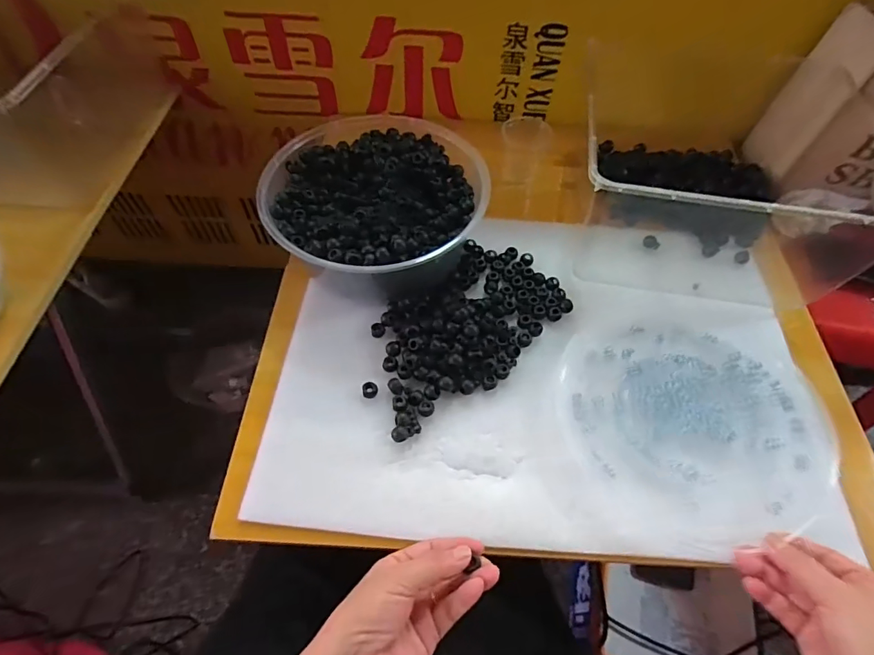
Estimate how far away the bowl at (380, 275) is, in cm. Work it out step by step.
Edges: (255, 201), (490, 201)
Real size ≈ 28.3 cm
Size in the image = 490 - 255 = 235 px
Focal length ≈ 470 px
Distance from the camera = focal length * real size / size in the image = 470 * 28.3 / 235 = 56.6 cm
